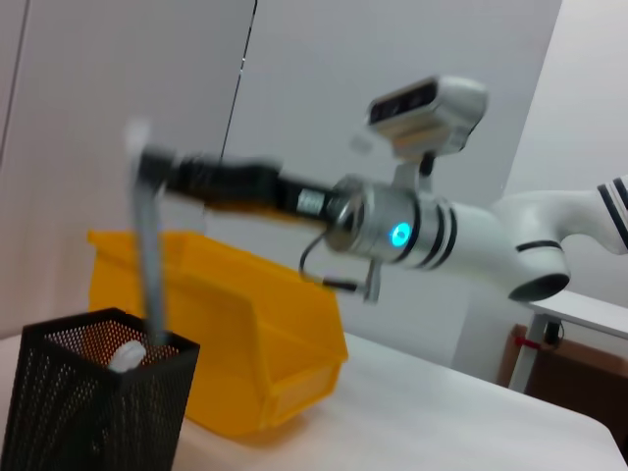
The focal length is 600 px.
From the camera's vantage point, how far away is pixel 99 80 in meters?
0.602

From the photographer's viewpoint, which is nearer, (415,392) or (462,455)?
(462,455)

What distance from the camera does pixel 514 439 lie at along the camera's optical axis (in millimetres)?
633

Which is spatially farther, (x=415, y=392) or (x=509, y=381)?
(x=509, y=381)

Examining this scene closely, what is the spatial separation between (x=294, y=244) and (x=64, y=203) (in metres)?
0.368

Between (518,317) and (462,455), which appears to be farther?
(518,317)

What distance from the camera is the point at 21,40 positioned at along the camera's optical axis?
19.85 inches

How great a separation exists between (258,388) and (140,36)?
404mm

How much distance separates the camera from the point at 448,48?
812 millimetres

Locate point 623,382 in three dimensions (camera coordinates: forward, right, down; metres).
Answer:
(2.306, 1.207, 0.551)

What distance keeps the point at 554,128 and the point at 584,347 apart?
933 mm

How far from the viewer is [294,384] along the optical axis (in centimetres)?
48.1

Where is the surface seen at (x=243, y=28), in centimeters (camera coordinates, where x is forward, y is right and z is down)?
(86.4, -9.1, -30.1)

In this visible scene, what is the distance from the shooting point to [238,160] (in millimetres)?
902

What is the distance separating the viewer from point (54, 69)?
0.543 metres

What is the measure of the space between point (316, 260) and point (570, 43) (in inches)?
81.96

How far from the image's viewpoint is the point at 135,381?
31.8cm

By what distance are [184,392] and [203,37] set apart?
532mm

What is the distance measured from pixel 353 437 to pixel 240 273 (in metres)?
0.195

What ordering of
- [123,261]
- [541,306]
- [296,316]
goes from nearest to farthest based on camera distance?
[123,261], [296,316], [541,306]

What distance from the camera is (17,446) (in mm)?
339

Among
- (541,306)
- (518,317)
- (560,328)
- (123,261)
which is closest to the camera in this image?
(123,261)

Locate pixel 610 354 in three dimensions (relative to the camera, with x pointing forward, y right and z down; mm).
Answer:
(2548, 1279, 493)
